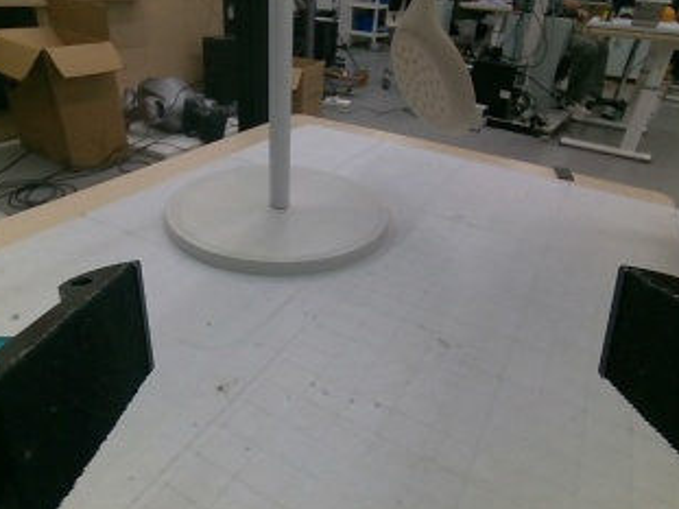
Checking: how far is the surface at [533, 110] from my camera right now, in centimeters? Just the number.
334.2
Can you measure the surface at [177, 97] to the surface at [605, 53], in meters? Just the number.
3.009
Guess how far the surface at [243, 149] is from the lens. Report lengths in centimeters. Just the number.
64.9
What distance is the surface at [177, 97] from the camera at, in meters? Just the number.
2.613
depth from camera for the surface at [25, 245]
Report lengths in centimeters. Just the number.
38.6
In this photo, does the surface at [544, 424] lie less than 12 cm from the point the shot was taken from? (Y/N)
N
